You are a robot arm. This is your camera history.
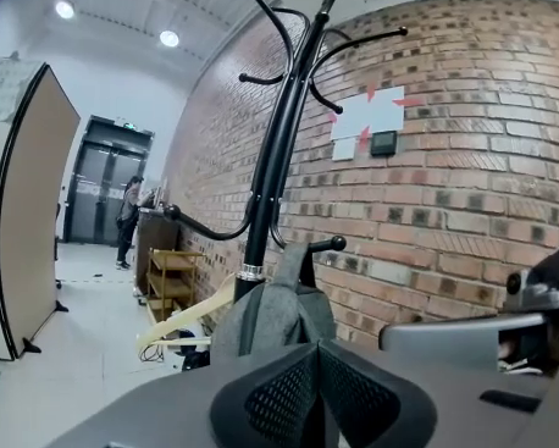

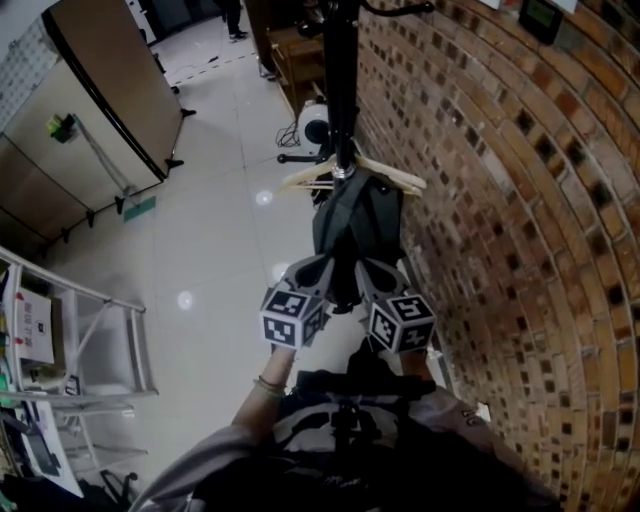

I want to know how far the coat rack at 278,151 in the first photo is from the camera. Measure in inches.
12

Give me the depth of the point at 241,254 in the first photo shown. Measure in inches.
41

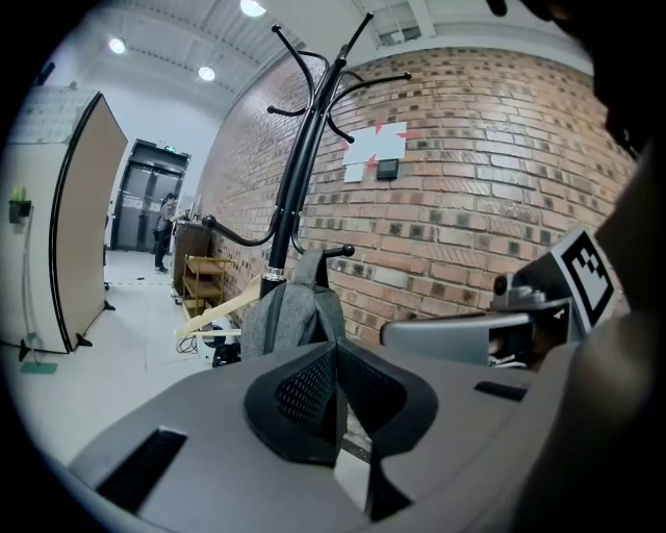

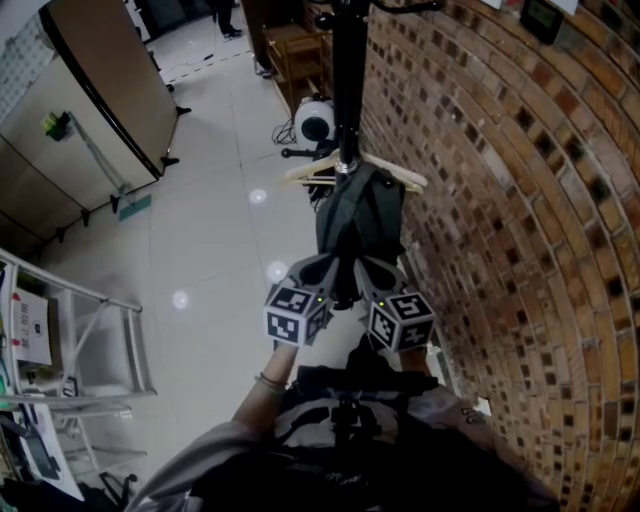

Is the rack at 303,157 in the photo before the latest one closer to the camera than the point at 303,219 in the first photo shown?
yes

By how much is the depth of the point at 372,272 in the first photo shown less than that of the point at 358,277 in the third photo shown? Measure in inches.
5

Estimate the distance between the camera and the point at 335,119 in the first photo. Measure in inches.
29

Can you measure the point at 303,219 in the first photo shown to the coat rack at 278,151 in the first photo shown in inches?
19

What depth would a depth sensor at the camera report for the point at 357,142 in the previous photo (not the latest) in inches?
25

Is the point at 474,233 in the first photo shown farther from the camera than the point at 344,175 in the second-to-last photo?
no

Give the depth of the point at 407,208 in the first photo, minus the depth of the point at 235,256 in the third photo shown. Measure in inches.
-31

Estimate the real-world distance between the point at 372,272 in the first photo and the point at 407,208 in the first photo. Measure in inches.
9

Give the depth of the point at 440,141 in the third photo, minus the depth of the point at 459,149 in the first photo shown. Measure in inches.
3

